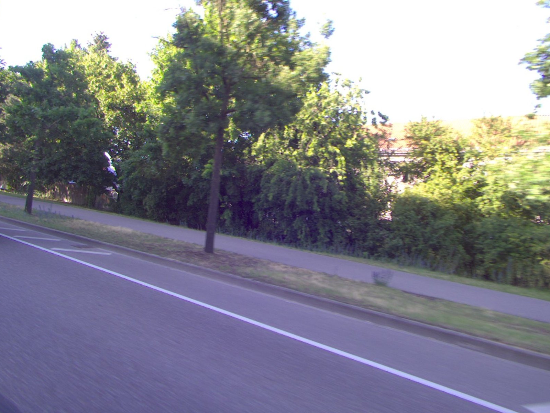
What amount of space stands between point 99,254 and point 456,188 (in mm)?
14609

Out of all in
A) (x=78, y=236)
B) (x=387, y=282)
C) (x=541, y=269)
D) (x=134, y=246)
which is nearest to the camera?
(x=387, y=282)

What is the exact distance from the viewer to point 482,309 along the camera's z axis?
698 cm

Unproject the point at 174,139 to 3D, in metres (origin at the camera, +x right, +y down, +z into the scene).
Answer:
(-2.97, -1.90, 10.31)

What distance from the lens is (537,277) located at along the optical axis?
11.1m

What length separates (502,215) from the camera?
14.8 m

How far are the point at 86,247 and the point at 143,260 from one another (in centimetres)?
204

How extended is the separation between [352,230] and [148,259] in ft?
32.1

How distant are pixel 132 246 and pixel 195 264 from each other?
259 cm

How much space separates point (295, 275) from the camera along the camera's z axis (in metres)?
7.97

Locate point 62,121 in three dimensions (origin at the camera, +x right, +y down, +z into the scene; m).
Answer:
(-8.39, -3.23, 13.92)

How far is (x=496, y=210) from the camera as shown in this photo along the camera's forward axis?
556 inches

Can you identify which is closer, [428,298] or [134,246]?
[428,298]

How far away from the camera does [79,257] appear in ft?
25.2

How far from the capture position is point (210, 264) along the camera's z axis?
7819 mm

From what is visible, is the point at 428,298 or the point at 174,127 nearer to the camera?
the point at 428,298

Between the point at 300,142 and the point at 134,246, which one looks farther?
the point at 300,142

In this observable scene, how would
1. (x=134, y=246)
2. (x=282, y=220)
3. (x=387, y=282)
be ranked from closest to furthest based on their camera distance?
(x=387, y=282), (x=134, y=246), (x=282, y=220)

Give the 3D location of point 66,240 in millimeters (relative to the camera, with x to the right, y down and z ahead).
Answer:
(-5945, 949, 9946)

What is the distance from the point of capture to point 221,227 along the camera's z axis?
2075cm

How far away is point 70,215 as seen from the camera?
16.4 meters

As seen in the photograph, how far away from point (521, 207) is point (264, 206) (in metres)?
10.8

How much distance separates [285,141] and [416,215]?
671 cm
